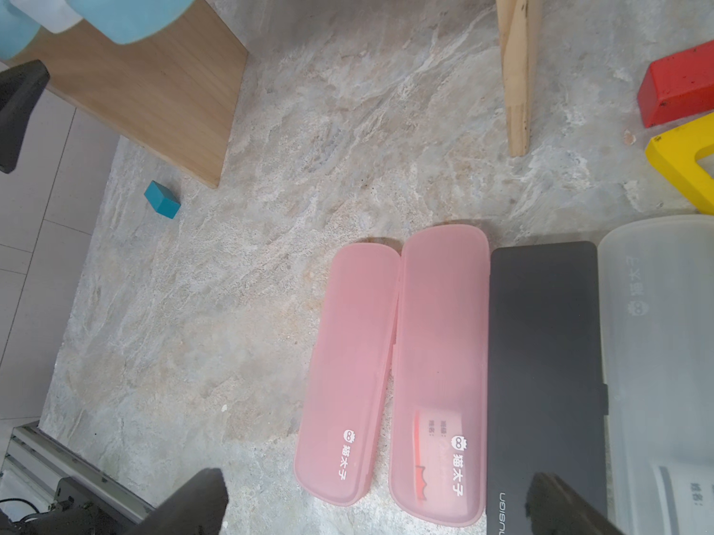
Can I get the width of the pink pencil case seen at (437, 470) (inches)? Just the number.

3.0

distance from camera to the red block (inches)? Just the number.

8.0

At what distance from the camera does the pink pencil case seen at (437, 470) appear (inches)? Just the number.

9.5

